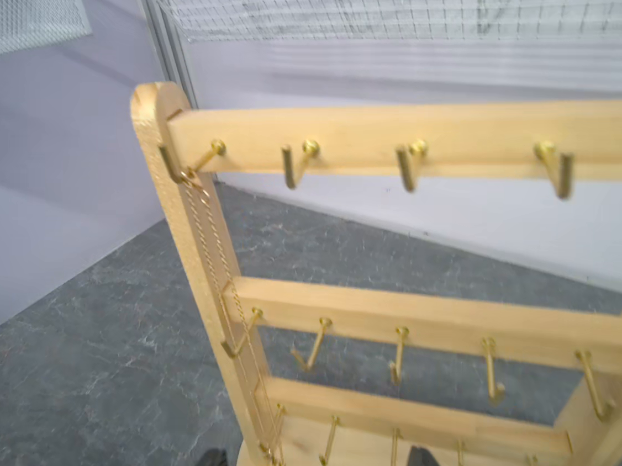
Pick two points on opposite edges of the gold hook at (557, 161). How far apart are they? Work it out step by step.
Real size ≈ 1.6 cm
Edge pixels: (547, 141), (572, 188)
Size in pixels = √((572 − 547)² + (188 − 141)²) = 53 px
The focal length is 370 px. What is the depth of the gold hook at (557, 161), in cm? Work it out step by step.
Distance = focal length × real size / size in pixels = 370 × 1.6 / 53 = 11.2 cm
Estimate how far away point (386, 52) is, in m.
0.47
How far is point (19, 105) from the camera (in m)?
0.50
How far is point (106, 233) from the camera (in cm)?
63.6
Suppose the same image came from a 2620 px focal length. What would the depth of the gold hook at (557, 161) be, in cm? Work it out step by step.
Distance = focal length × real size / size in pixels = 2620 × 1.6 / 53 = 79.1 cm
